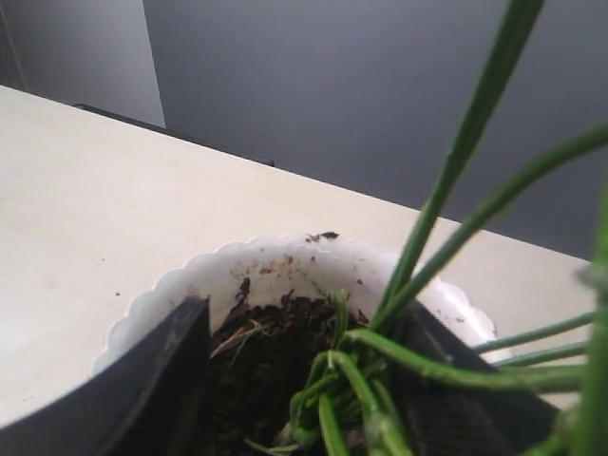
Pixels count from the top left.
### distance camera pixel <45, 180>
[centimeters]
36.0 cm or so.

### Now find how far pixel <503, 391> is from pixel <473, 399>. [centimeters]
The distance is about 0.6 cm.

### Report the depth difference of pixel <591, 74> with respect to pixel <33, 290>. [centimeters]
Pixel <591, 74> is farther by 25.4 cm.

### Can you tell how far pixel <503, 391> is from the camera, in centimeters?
Depth: 7.6 cm.

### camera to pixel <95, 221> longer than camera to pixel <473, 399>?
Yes

